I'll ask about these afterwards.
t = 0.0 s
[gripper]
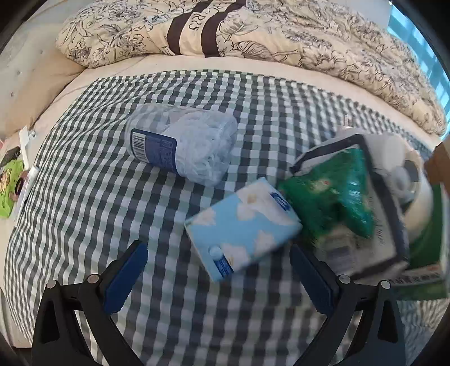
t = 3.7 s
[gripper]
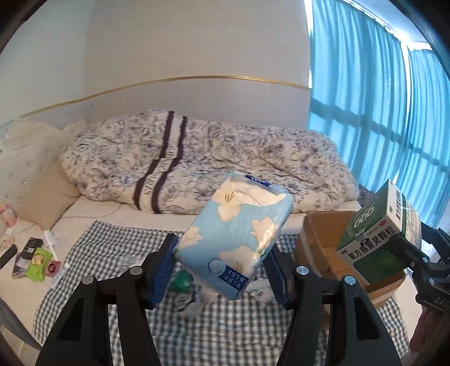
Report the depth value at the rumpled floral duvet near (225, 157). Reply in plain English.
Seen from the camera, the rumpled floral duvet near (225, 157) lies at a depth of 87.5 centimeters.

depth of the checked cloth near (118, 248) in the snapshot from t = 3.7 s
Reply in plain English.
The distance between the lens and the checked cloth near (118, 248) in the snapshot from t = 3.7 s is 48.1 centimeters.

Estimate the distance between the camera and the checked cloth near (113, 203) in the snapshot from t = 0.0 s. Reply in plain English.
The camera depth at the checked cloth near (113, 203) in the snapshot from t = 0.0 s is 14.7 centimeters.

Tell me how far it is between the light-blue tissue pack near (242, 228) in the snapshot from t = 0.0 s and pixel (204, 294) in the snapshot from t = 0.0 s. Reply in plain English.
The vector from the light-blue tissue pack near (242, 228) in the snapshot from t = 0.0 s to pixel (204, 294) in the snapshot from t = 0.0 s has a length of 6.1 centimeters.

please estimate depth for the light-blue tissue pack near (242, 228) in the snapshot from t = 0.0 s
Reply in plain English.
From where the picture was taken, the light-blue tissue pack near (242, 228) in the snapshot from t = 0.0 s is about 11.2 centimeters away.

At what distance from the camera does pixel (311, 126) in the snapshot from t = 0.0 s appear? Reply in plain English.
Seen from the camera, pixel (311, 126) in the snapshot from t = 0.0 s lies at a depth of 18.3 centimeters.

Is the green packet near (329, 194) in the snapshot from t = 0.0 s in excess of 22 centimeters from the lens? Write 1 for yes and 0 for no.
0

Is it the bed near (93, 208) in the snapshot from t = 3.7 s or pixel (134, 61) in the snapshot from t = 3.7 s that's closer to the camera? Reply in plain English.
Of the bed near (93, 208) in the snapshot from t = 3.7 s and pixel (134, 61) in the snapshot from t = 3.7 s, the one in front from the camera's view is the bed near (93, 208) in the snapshot from t = 3.7 s.

